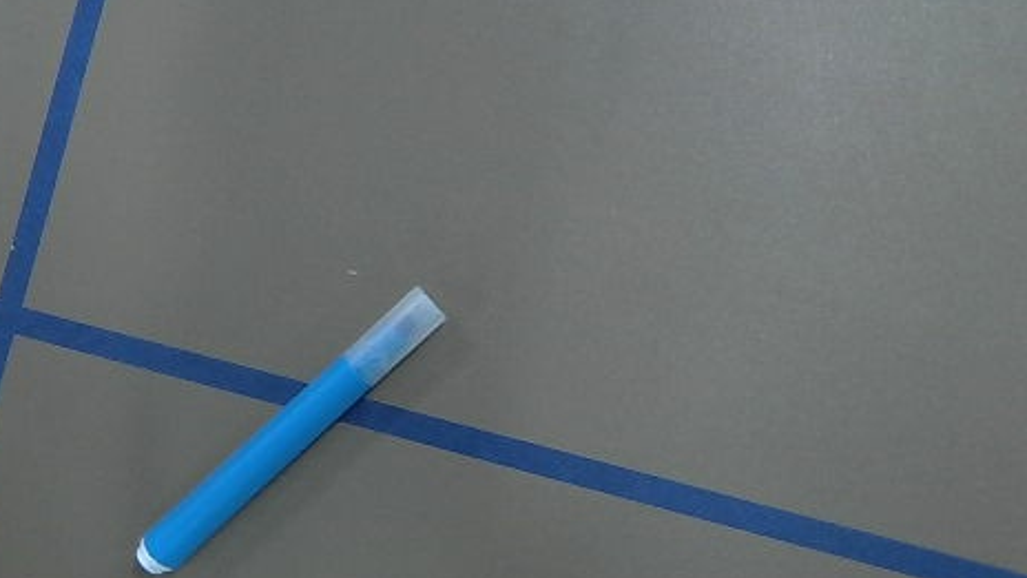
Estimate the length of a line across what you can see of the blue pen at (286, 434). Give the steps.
Physical size ≈ 13.2 cm
Edge pixels: (143, 568), (431, 299)
Apparent size = sqrt((431 - 143)^2 + (568 - 299)^2) = 394 px
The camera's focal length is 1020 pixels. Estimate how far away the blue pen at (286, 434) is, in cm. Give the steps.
Depth = focal length * physical size / apparent size = 1020 * 13.2 / 394 = 34.2 cm
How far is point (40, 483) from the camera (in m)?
0.361
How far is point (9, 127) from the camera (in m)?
0.374
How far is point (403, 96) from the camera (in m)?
0.365
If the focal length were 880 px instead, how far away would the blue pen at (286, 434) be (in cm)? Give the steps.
Depth = focal length * physical size / apparent size = 880 * 13.2 / 394 = 29.5 cm
